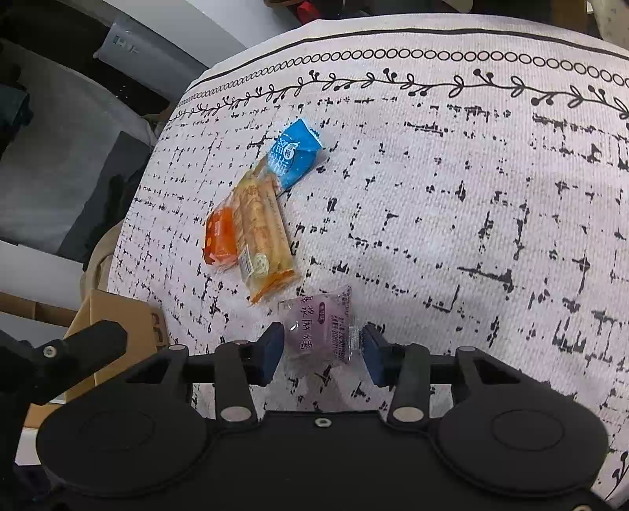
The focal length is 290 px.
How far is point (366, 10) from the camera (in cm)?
49.3
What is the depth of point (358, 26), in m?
0.211
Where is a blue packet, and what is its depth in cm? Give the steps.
Position in the image: (291, 157)
Edge pixels: (275, 174), (314, 130)
Size in pixels = √((314 - 275)² + (174 - 130)²) = 59 px
Physical size ≈ 4.2 cm
Depth = focal length × physical size / size in pixels = 290 × 4.2 / 59 = 20.6 cm
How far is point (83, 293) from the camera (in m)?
0.816
